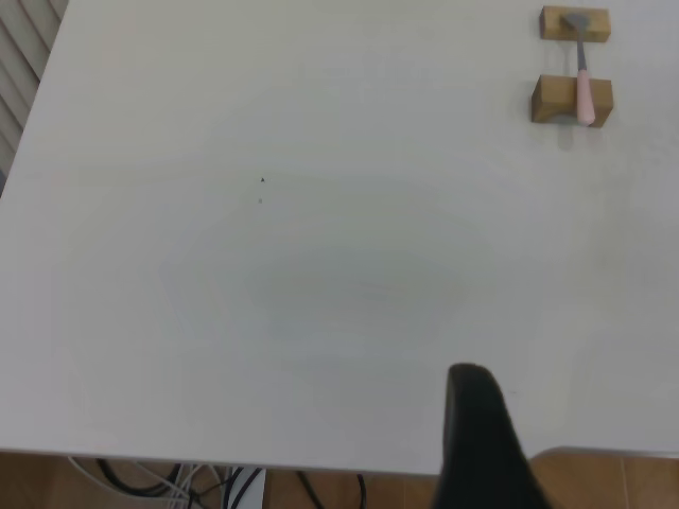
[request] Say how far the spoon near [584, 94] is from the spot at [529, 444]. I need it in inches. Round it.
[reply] 12 inches
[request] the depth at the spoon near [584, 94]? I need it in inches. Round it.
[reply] 22 inches
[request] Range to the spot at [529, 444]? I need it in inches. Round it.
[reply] 19 inches
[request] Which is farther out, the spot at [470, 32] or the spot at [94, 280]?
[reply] The spot at [470, 32]
